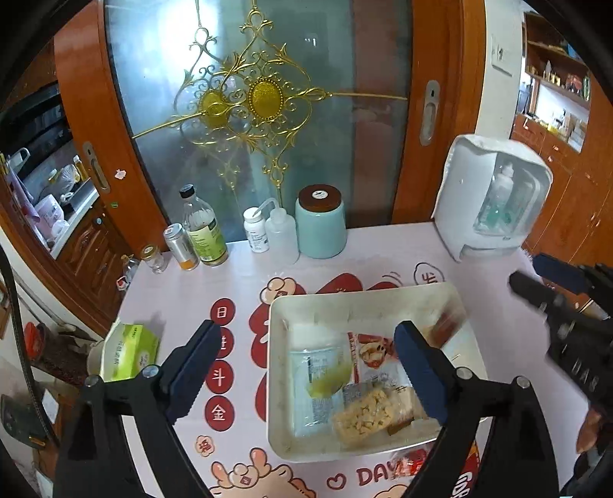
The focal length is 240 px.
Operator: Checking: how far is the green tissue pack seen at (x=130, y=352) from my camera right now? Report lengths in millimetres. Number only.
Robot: 309
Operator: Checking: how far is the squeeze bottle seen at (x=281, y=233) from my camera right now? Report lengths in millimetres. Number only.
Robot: 455
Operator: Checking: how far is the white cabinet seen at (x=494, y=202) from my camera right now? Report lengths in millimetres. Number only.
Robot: 370
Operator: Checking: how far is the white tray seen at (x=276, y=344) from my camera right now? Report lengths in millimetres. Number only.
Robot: 338
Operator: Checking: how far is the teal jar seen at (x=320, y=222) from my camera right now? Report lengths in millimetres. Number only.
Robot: 447
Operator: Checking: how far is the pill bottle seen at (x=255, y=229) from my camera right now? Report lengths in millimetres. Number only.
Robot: 492
